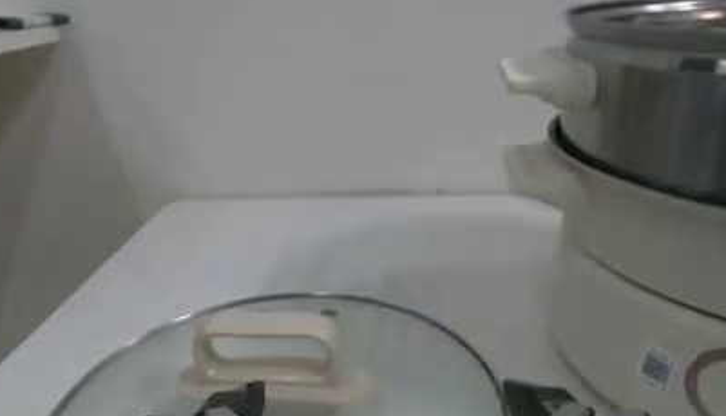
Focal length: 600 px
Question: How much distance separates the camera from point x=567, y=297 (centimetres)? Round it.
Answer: 38 centimetres.

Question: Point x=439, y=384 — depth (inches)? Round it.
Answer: 15 inches.

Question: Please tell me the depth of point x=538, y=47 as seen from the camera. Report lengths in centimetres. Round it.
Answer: 64 centimetres.

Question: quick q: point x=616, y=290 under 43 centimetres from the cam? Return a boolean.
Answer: True

